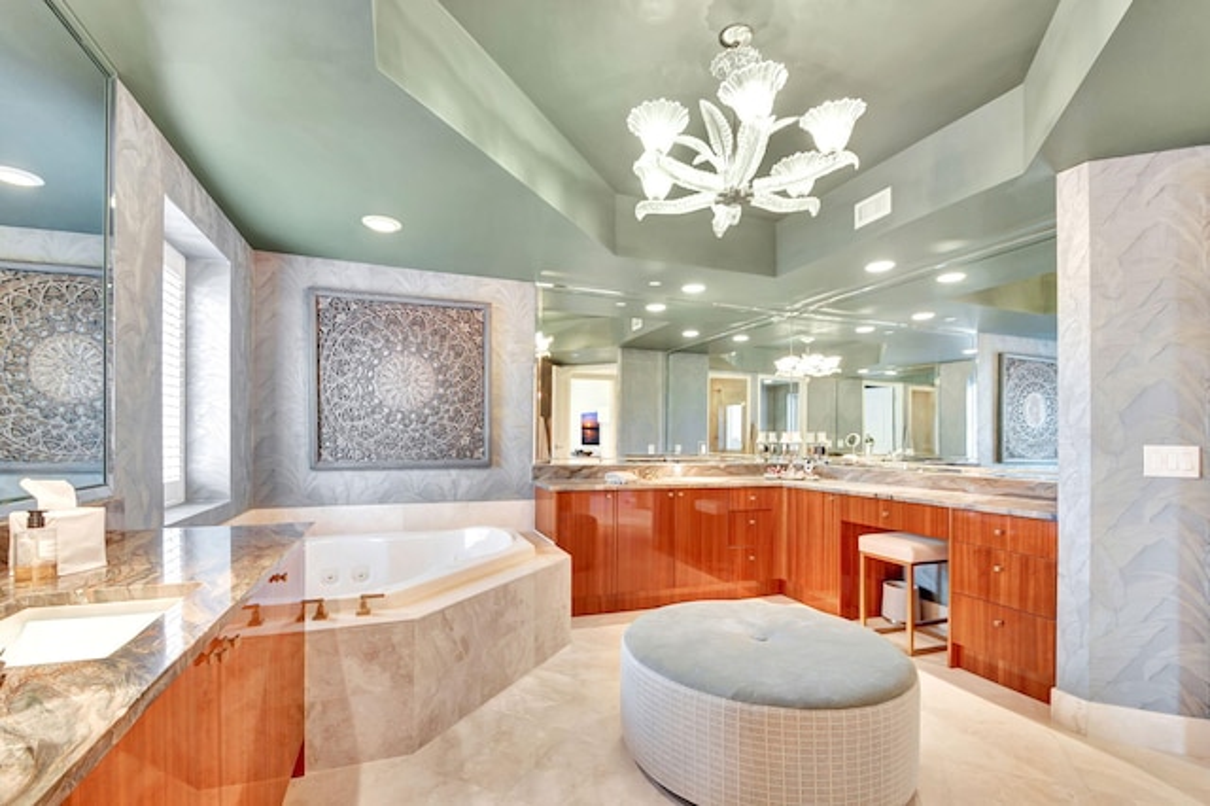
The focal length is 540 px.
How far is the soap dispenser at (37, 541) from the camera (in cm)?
113.8
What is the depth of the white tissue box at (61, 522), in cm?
123.2
